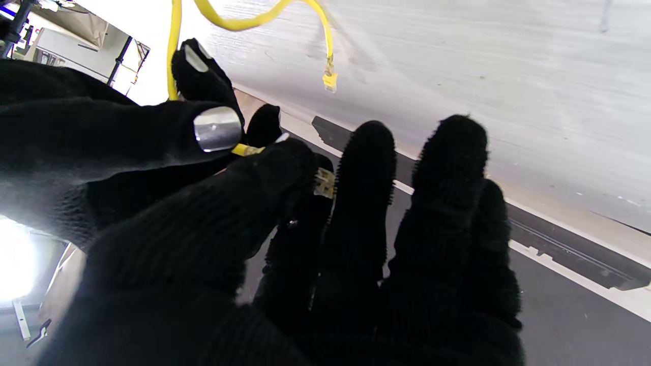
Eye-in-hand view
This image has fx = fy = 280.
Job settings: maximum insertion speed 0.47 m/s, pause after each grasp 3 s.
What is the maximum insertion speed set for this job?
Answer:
The maximum insertion speed is 0.47 m/s.
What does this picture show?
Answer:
It shows black-gloved hands handling a yellow cable with a clear plug beside a pale surface.
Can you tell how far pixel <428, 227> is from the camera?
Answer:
92mm.
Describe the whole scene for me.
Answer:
Two hands in black knit gloves, with shiny silver patches on some fingertips, fill much of the view and hold a small clear plug on a yellow cable. Another yellow cable end with a clear plug lies on a pale, whitish surface above them. A dark strip runs along the edge of that surface, and a bright light glares at the left.
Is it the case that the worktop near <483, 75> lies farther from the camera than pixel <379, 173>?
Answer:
Yes.
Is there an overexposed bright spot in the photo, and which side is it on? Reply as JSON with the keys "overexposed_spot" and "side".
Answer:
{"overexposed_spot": true, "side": "left"}
